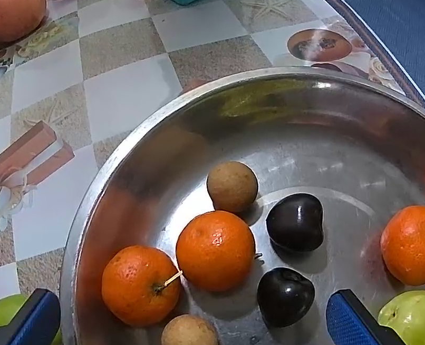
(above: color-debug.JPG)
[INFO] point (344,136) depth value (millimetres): 183
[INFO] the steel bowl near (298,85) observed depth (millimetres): 176
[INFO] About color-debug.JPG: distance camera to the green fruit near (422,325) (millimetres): 106
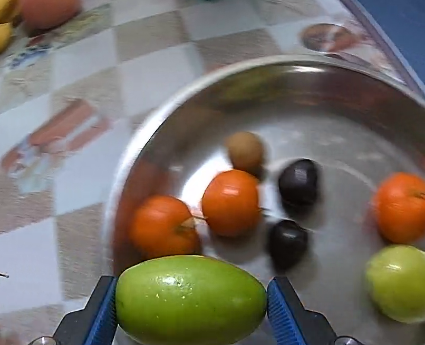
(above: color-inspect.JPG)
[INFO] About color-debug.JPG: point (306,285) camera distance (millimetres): 131
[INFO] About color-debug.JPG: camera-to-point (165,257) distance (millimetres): 140
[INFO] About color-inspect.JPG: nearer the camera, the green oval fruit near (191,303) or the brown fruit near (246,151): green oval fruit
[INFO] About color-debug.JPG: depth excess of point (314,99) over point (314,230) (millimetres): 35
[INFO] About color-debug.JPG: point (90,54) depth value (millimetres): 241
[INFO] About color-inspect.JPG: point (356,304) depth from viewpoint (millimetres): 161
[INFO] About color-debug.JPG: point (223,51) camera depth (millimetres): 230
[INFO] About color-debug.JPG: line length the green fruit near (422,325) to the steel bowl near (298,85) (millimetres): 139
